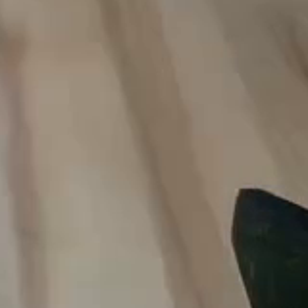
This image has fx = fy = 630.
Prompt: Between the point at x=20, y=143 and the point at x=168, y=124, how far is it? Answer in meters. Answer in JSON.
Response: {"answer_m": 0.056}

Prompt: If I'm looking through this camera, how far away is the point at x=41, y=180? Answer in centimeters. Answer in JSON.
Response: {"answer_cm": 22.4}

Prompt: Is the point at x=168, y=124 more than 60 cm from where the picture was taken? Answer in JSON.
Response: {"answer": false}

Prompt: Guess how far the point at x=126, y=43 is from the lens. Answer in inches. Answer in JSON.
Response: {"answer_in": 10.2}

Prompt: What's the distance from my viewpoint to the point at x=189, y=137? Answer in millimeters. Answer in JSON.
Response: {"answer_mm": 239}

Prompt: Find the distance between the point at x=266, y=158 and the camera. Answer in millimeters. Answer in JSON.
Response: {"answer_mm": 238}

